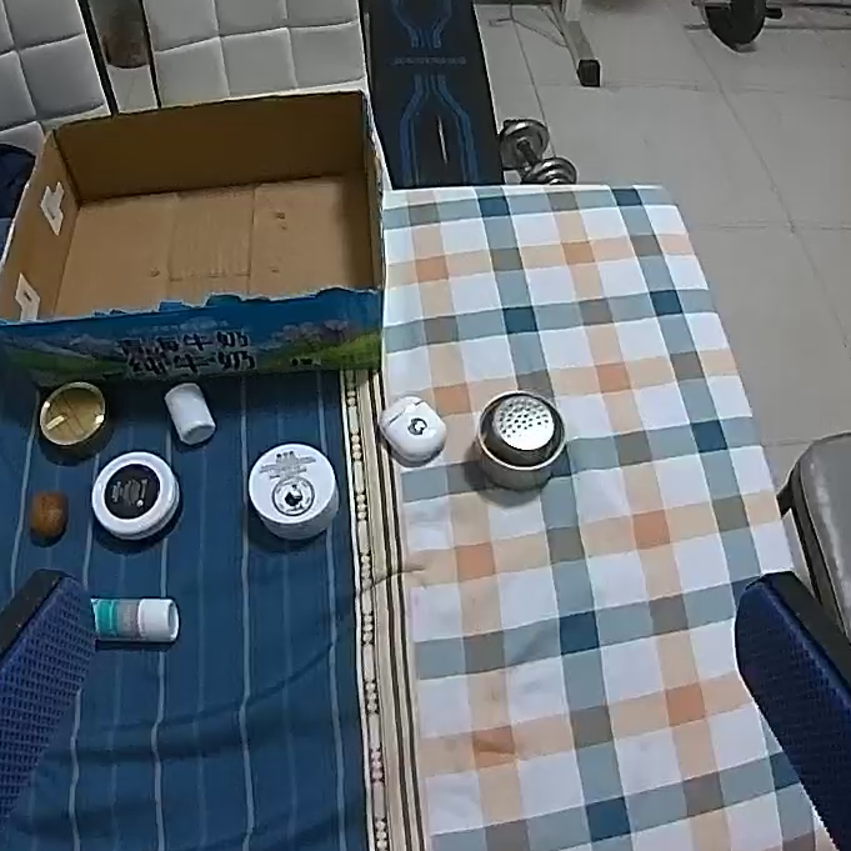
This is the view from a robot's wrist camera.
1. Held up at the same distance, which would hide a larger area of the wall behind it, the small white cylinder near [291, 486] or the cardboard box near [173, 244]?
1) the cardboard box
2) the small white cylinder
1
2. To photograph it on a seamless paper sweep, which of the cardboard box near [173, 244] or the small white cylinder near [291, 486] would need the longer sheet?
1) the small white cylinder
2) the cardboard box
2
